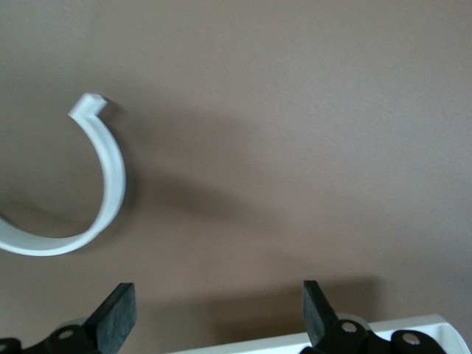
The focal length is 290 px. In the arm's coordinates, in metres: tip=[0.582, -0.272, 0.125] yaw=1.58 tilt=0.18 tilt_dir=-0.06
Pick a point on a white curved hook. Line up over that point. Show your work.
White curved hook: at (17, 241)
Spot straight below the gripper: (229, 209)
Gap right in the image ≈ -0.207 m
Gap up in the image ≈ -0.023 m
Image right, in the arm's axes = (cos(yaw), sin(yaw)) = (cos(1.58), sin(1.58)) = (-0.009, 1.000)
Image up, in the arm's axes = (-sin(yaw), cos(yaw)) = (-1.000, -0.009)
Move = gap right · image right + gap up · image up = -0.207 · (-0.009, 1.000) + (-0.023) · (-1.000, -0.009) = (0.025, -0.207) m
Goal = tip + move = (0.582, -0.272) + (0.025, -0.207) = (0.607, -0.479) m
Distance to move = √(0.025² + (-0.207)²) = 0.209 m
Lined up to begin with (within 0.02 m)? 0.209 ≥ 0.02, so no
